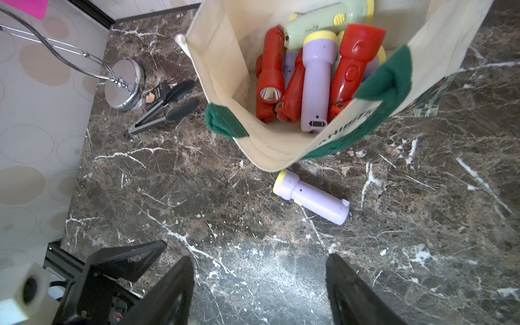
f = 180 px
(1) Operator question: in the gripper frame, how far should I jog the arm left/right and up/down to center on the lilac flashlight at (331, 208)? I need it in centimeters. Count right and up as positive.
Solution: [11.0, -9.9]
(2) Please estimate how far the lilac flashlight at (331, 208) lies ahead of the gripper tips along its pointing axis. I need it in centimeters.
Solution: 16.1
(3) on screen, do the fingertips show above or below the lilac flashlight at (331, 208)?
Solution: below
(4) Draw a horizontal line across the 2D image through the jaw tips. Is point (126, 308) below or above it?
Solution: below
